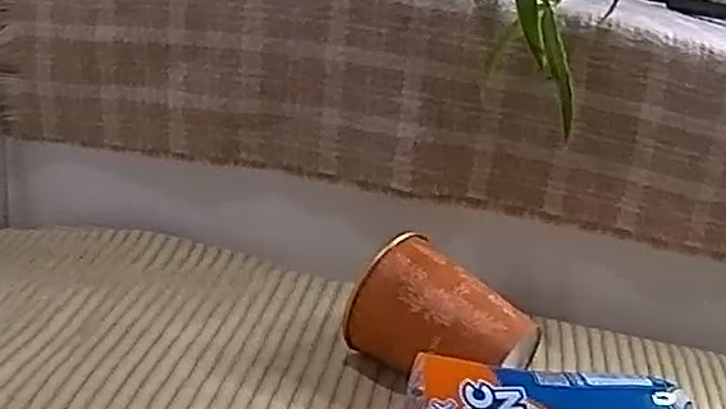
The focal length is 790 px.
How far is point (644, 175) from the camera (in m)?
0.46
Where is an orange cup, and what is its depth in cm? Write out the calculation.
Pixel: (414, 304)
Edges: (405, 371), (476, 277)
Size in the image = sqrt((476 - 405)**2 + (371 - 277)**2) = 118 px
Physical size ~ 5.8 cm
Depth = focal length * physical size / size in the image = 790 * 5.8 / 118 = 38.8 cm
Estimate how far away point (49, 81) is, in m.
0.47
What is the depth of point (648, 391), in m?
0.32
